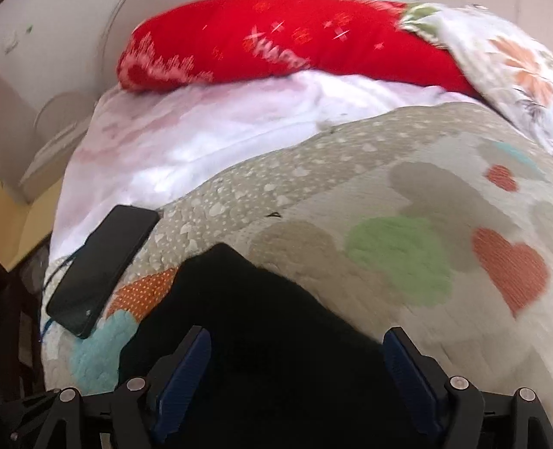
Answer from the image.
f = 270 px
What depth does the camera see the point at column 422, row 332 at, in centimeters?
14.9 centimeters
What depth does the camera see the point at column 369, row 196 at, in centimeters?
24.6 centimeters
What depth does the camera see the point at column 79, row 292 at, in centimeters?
21.1 centimeters
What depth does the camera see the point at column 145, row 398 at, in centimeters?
6.2 centimeters
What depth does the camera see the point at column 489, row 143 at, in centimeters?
27.9 centimeters
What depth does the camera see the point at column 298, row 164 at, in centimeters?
29.6 centimeters
